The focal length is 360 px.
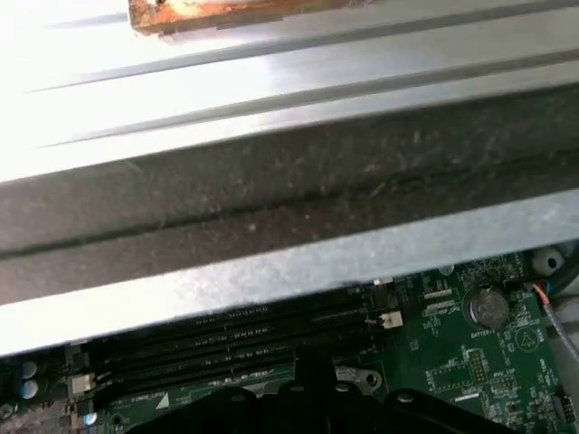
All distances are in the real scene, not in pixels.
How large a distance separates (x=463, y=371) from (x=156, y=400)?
154mm

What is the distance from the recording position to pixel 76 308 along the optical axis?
0.038m

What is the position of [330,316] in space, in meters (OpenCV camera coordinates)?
(0.021, 0.048, 0.180)

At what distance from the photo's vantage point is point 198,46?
231mm

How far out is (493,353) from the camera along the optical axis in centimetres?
18.3

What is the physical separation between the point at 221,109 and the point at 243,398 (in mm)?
179

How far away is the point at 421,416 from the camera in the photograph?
0.278 ft

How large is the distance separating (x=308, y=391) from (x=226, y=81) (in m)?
0.194

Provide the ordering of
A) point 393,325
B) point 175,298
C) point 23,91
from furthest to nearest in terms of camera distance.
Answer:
point 23,91, point 393,325, point 175,298

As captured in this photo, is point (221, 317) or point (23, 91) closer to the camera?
point (221, 317)

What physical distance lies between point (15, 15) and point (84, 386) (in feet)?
0.780

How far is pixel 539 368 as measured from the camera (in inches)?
7.20

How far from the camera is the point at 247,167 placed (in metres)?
0.040

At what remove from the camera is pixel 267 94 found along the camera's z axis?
229 millimetres

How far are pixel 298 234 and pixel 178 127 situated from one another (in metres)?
0.207

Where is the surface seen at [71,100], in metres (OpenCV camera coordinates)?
(-0.138, -0.077, 0.225)

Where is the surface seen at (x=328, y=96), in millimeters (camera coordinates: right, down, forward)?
(26, -81, 231)

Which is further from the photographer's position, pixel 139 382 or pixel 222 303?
pixel 139 382

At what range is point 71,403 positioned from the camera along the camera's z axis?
0.173 meters

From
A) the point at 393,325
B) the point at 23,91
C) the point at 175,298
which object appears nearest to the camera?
the point at 175,298

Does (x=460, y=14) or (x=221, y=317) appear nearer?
(x=221, y=317)

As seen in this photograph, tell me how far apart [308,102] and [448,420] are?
0.635ft

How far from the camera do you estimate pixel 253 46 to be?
0.762 feet
